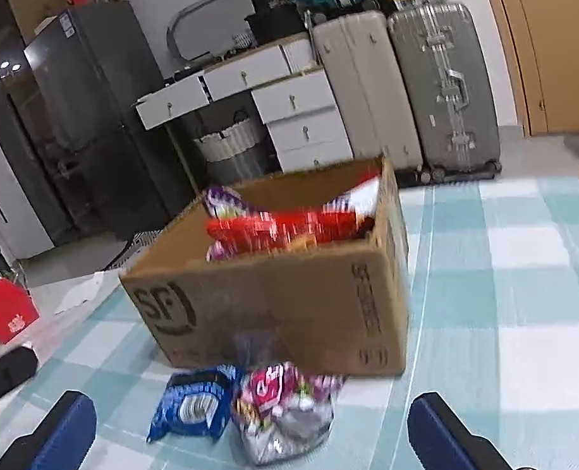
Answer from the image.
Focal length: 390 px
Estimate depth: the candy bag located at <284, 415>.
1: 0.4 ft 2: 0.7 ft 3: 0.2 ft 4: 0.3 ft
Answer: 2
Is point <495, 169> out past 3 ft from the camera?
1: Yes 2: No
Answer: 1
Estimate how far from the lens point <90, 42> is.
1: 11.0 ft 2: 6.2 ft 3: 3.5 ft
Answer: 2
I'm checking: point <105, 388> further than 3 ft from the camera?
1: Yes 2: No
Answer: 2
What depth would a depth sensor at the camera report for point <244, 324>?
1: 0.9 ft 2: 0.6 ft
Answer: 1
